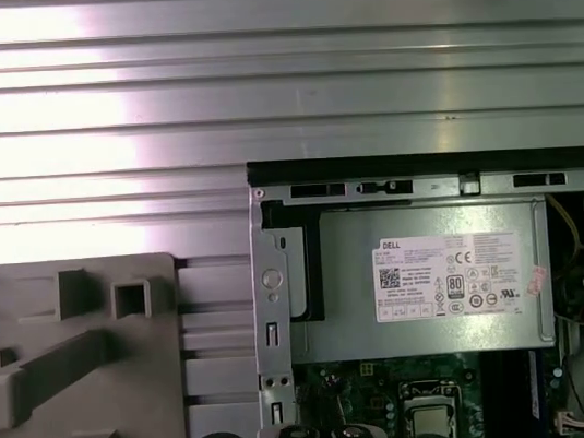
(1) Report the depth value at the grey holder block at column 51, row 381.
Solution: 27.3 cm
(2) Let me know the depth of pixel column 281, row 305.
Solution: 20.6 cm
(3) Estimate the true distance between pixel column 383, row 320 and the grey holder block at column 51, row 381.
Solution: 21.6 cm
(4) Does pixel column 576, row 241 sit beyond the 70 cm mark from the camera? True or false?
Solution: false
